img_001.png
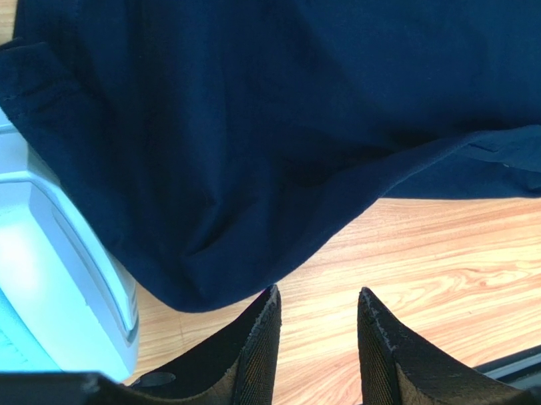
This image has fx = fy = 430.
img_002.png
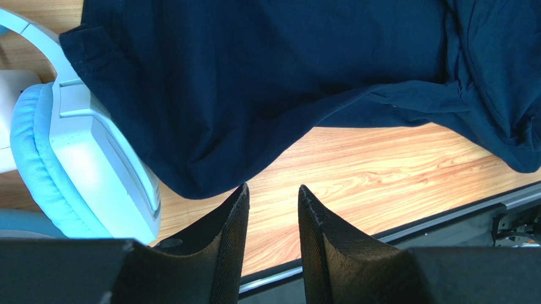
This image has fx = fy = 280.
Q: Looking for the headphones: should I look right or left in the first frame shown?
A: left
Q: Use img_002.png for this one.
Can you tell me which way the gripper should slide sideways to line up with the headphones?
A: left
